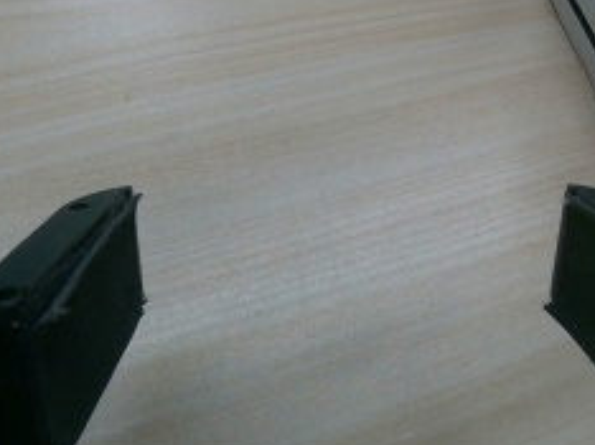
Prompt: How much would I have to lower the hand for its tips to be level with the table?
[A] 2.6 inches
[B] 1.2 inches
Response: [B]

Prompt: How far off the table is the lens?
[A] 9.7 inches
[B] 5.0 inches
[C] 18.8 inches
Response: [B]

